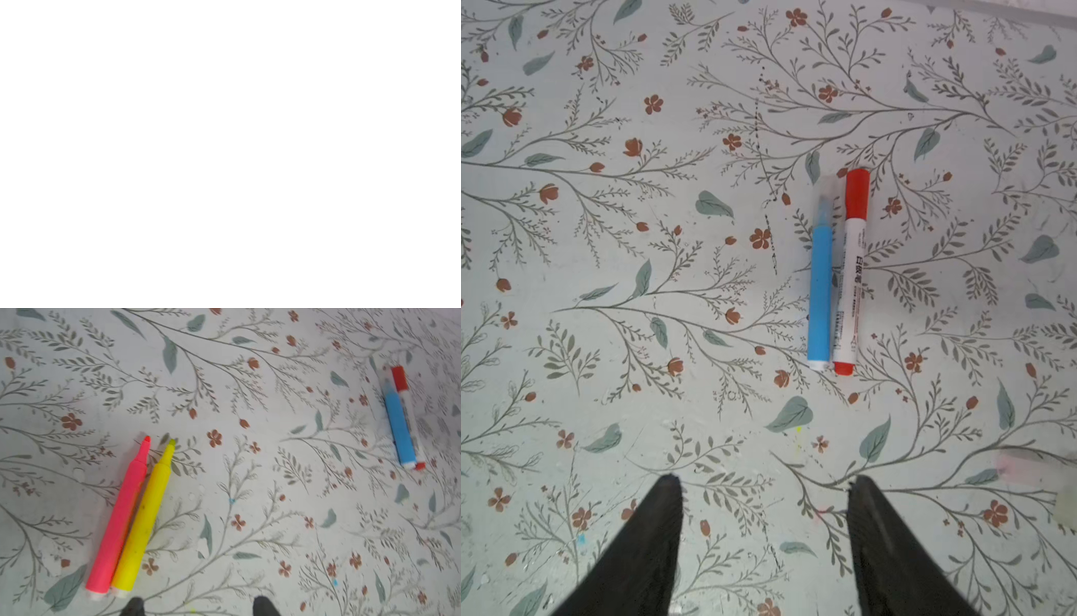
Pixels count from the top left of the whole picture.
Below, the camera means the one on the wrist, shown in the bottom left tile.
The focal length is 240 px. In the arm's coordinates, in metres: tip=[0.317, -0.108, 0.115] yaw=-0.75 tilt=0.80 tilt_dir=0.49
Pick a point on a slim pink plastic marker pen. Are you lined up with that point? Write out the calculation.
Slim pink plastic marker pen: pixel (120, 518)
Where the gripper would land if lowered vertically: (155, 577)
Gap right in the image: about -0.030 m
Gap up in the image: about 0.041 m
Image right, in the arm's axes = (cos(yaw), sin(yaw)) = (cos(-0.75), sin(-0.75)) = (0.732, -0.682)
Image up, in the arm's axes = (-sin(yaw), cos(yaw)) = (0.682, 0.732)
Move = gap right * image right + gap up * image up = -0.030 * (0.732, -0.682) + 0.041 * (0.682, 0.732) = (0.006, 0.050) m
Target = tip + move = (0.317, -0.108) + (0.006, 0.050) = (0.323, -0.058) m
Distance to move = sqrt(0.006^2 + 0.050^2) = 0.050 m
Lined up (within 0.02 m)? 0.050 >= 0.02, so no
